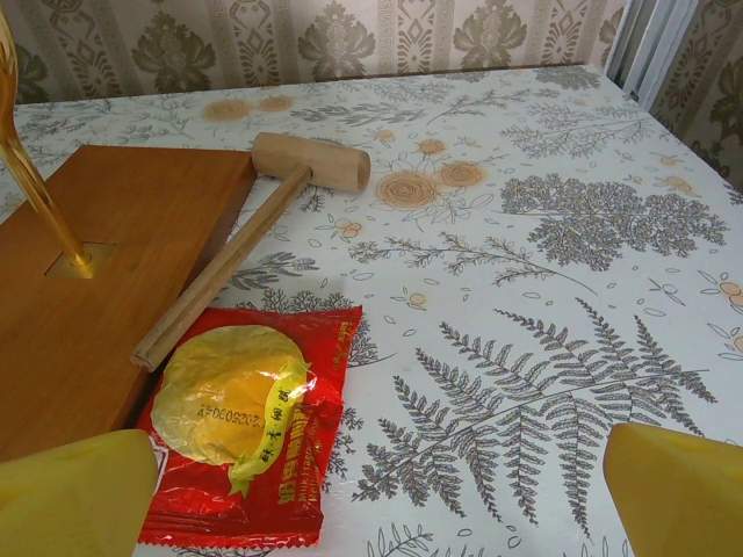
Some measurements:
Suppose the red snack packet at (249, 431) and a cup placed at the exact middle of the image trade positions. Which way does the cup travel, left or right? Answer: left
After turning this image 90 degrees to the left, is the red snack packet at (249, 431) in the bottom or top half? Answer: bottom
If rows were numbered upward starting from the bottom edge, which of the wooden mallet at (249, 248) or the red snack packet at (249, 431) would be in a lower-numbered row? Answer: the red snack packet
